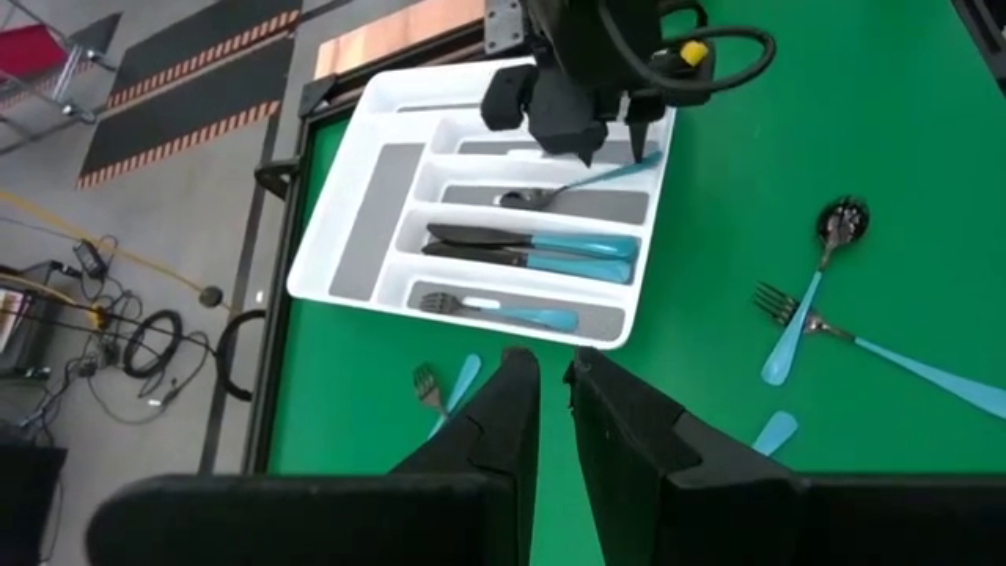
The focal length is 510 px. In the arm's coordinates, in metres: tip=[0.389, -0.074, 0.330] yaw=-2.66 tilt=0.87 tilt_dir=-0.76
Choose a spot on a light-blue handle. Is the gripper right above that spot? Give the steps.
Light-blue handle: pixel (780, 359)
Where the gripper would land: (676, 493)
Gap right in the image ≈ 0.090 m
Gap up in the image ≈ 0.092 m
Image right, in the arm's axes = (cos(yaw), sin(yaw)) = (cos(-2.66), sin(-2.66)) = (-0.886, -0.463)
Image up, in the arm's axes = (-sin(yaw), cos(yaw)) = (0.463, -0.886)
Move = gap right × image right + gap up × image up = 0.090 × (-0.886, -0.463) + 0.092 × (0.463, -0.886) = (-0.037, -0.123) m
New position = tip + move = (0.389, -0.074) + (-0.037, -0.123) = (0.352, -0.197) m
Distance to move = √((-0.037)² + (-0.123)²) = 0.128 m
Lined up (within 0.02 m)? 0.128 ≥ 0.02, so no
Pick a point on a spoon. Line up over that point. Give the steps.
Spoon: pixel (843, 219)
Where the gripper would land: (676, 493)
Gap right in the image ≈ 0.157 m
Gap up in the image ≈ 0.197 m
Image right, in the arm's axes = (cos(yaw), sin(yaw)) = (cos(-2.66), sin(-2.66)) = (-0.886, -0.463)
Image up, in the arm's axes = (-sin(yaw), cos(yaw)) = (0.463, -0.886)
Move = gap right × image right + gap up × image up = 0.157 × (-0.886, -0.463) + 0.197 × (0.463, -0.886) = (-0.048, -0.247) m
New position = tip + move = (0.389, -0.074) + (-0.048, -0.247) = (0.341, -0.321) m
Distance to move = √((-0.048)² + (-0.247)²) = 0.252 m
Already lined up (within 0.02 m)? 0.252 ≥ 0.02, so no
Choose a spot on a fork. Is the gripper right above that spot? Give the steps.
Fork: pixel (774, 301)
Where the gripper would land: (676, 493)
Gap right in the image ≈ 0.096 m
Gap up in the image ≈ 0.140 m
Image right, in the arm's axes = (cos(yaw), sin(yaw)) = (cos(-2.66), sin(-2.66)) = (-0.886, -0.463)
Image up, in the arm's axes = (-sin(yaw), cos(yaw)) = (0.463, -0.886)
Move = gap right × image right + gap up × image up = 0.096 × (-0.886, -0.463) + 0.140 × (0.463, -0.886) = (-0.020, -0.168) m
New position = tip + move = (0.389, -0.074) + (-0.020, -0.168) = (0.369, -0.242) m
Distance to move = √((-0.020)² + (-0.168)²) = 0.169 m
Lined up (within 0.02 m)? 0.169 ≥ 0.02, so no
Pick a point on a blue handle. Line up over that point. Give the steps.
Blue handle: pixel (605, 269)
Where the gripper would land: (676, 493)
Gap right in the image ≈ -0.035 m
Gap up in the image ≈ 0.188 m
Image right, in the arm's axes = (cos(yaw), sin(yaw)) = (cos(-2.66), sin(-2.66)) = (-0.886, -0.463)
Image up, in the arm's axes = (-sin(yaw), cos(yaw)) = (0.463, -0.886)
Move = gap right × image right + gap up × image up = -0.035 × (-0.886, -0.463) + 0.188 × (0.463, -0.886) = (0.118, -0.150) m
New position = tip + move = (0.389, -0.074) + (0.118, -0.150) = (0.507, -0.224) m
Distance to move = √(0.118² + (-0.150)²) = 0.191 m
Already lined up (within 0.02 m)? 0.191 ≥ 0.02, so no
